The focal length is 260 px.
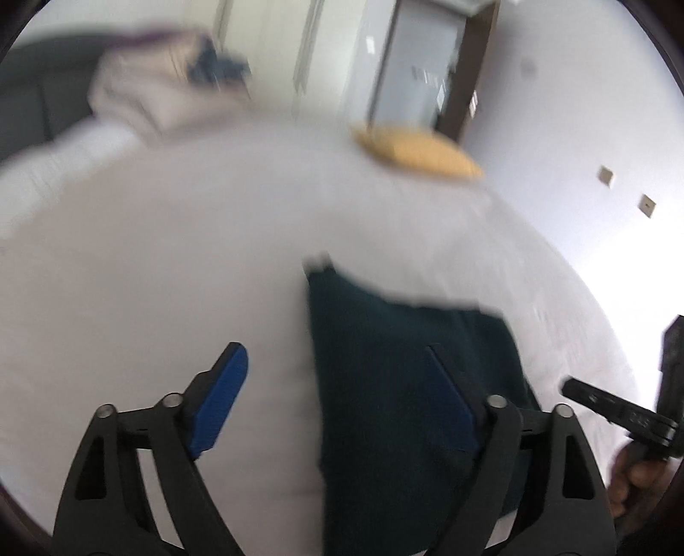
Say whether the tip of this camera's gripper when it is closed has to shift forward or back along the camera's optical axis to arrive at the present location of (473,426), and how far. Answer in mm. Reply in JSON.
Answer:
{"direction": "back", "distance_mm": 66}

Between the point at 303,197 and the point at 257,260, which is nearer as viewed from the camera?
the point at 257,260

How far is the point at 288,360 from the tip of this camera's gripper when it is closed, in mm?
171

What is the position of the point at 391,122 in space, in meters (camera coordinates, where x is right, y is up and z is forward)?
(0.691, 1.897, 2.738)

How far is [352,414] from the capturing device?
0.222m

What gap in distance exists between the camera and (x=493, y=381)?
277 millimetres

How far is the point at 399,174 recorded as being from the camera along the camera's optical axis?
829 millimetres

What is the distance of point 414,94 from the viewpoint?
99.40 inches

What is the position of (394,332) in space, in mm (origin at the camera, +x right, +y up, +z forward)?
(72, -64, 308)

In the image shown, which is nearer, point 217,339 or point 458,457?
point 458,457

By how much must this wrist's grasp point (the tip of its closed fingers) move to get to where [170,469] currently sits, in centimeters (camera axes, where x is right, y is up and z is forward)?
(-4.1, -1.3, -8.7)

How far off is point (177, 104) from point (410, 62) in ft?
9.122

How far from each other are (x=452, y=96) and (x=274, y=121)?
1.806m

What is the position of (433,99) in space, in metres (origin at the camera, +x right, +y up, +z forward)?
(1.248, 2.261, 2.590)

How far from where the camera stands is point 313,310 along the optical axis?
1.071 ft

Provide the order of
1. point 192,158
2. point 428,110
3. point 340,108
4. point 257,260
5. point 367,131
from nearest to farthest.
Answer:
point 257,260 < point 192,158 < point 367,131 < point 340,108 < point 428,110

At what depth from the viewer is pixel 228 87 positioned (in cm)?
98.9

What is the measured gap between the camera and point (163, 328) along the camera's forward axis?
27.1cm

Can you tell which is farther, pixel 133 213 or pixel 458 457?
pixel 133 213

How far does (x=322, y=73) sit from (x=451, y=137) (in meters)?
1.274

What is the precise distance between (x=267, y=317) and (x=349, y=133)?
3.932 ft

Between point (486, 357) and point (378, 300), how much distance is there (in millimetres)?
174

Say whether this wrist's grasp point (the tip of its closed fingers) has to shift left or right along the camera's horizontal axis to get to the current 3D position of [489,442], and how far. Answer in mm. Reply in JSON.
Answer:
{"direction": "right", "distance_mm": 44}

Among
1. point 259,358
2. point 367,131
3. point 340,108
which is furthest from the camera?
point 340,108

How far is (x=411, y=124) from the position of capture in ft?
9.140

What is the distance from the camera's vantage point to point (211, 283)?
1.118 ft

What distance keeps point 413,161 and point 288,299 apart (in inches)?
26.80
